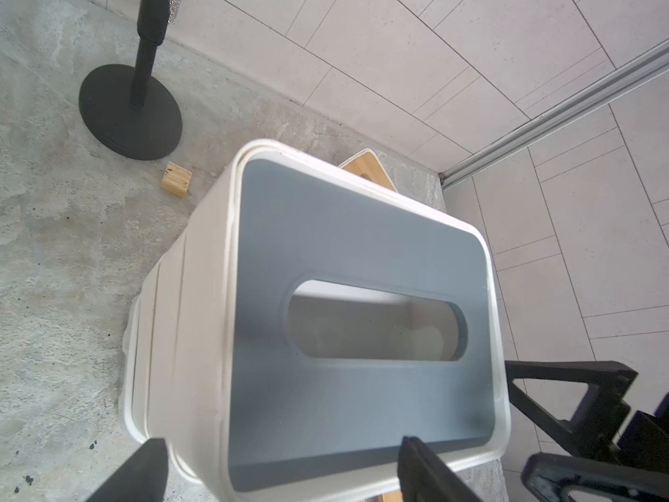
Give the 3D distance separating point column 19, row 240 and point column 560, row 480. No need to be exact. 426 millimeters
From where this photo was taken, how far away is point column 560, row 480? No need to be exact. 172 millimeters
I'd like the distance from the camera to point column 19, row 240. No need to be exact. 248 millimeters
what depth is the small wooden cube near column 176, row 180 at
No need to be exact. 354 millimeters
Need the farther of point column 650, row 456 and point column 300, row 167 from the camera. point column 650, row 456
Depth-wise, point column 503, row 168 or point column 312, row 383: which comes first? point column 312, row 383
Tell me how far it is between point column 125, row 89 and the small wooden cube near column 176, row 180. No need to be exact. 118 millimeters
